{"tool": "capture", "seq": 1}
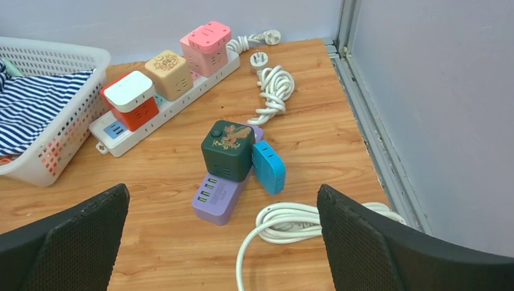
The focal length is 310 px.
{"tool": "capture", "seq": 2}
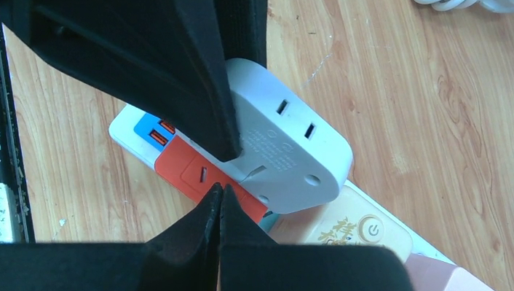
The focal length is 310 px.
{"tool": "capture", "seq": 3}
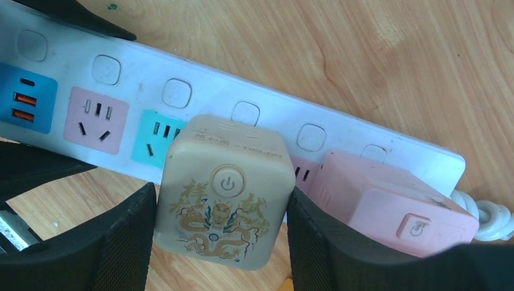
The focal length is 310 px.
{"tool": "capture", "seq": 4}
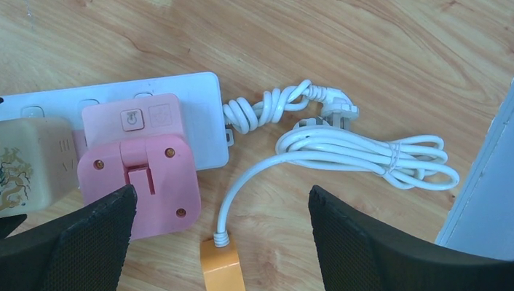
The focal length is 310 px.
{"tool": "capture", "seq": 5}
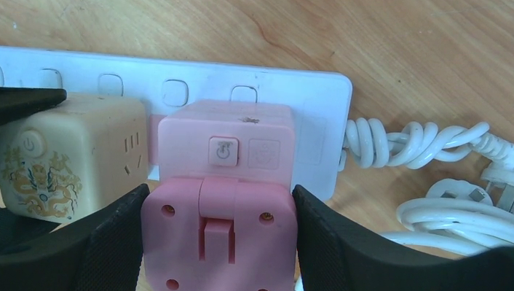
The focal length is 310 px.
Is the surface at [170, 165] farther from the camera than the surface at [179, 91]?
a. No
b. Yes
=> a.
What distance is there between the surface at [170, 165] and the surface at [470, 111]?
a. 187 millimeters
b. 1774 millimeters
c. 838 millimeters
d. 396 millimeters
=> a.
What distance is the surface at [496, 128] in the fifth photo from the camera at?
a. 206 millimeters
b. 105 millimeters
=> a.
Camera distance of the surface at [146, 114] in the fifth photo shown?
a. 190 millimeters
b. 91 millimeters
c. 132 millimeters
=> a.
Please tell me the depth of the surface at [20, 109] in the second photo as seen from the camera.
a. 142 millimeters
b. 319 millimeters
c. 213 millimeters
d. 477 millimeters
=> c.
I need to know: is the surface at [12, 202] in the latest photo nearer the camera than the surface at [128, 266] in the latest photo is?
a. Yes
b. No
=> b.
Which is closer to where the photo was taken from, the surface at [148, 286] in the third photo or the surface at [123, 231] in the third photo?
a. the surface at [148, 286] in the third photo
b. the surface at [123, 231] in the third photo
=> b.
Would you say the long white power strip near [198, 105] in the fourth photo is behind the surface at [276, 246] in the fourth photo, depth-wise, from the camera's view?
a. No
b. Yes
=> a.
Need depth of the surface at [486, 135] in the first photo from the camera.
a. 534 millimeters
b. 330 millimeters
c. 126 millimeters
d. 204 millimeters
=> b.
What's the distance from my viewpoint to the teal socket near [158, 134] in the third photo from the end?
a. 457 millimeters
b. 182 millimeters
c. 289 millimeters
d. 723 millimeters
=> b.
